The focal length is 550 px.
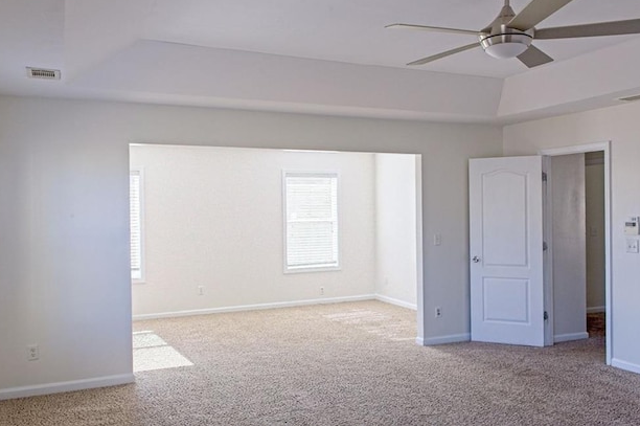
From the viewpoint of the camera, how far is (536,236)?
578 centimetres

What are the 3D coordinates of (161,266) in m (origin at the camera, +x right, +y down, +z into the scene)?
(-2.22, 0.75, 7.75)

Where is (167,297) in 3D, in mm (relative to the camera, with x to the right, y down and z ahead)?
(-2138, 1190, 7783)

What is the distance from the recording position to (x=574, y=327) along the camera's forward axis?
6.17m

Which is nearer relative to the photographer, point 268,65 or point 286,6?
point 286,6

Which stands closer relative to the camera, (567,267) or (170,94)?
(170,94)

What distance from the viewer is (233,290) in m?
8.14

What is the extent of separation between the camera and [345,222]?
29.1ft

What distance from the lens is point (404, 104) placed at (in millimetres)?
5228

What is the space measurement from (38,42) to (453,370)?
13.6 feet

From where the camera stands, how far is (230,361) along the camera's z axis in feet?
17.8

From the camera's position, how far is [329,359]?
545 cm

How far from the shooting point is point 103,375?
4.72 meters

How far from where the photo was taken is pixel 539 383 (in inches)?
181

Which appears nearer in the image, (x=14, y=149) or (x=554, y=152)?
(x=14, y=149)

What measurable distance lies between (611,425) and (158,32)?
4.07 meters

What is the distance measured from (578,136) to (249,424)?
409cm

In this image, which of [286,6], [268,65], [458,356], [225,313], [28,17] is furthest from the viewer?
[225,313]

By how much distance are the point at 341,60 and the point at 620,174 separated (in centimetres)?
275

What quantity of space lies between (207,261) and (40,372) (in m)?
3.59

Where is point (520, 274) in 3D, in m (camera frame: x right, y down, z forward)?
(2.14, 0.66, 5.87)

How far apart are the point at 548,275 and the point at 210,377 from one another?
363 centimetres

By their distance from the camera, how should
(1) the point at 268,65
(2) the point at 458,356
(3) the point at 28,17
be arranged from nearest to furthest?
(3) the point at 28,17 < (1) the point at 268,65 < (2) the point at 458,356
